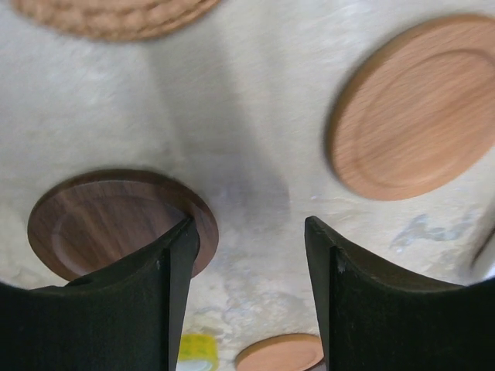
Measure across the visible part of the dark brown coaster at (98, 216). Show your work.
Physical span ≈ 8.6 cm
Edges: (27, 227), (215, 220)
Span in pixels = √((215 − 27)² + (227 − 220)²) = 188 px
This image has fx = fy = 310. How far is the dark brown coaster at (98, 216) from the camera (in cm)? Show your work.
Distance from the camera = focal length × physical span ÷ span in pixels = 310 × 8.6 ÷ 188 = 14.2 cm
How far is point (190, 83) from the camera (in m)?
0.113
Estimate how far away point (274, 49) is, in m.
0.110
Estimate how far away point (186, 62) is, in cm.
10.8
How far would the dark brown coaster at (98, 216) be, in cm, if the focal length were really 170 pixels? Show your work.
Distance from the camera = focal length × physical span ÷ span in pixels = 170 × 8.6 ÷ 188 = 7.8 cm
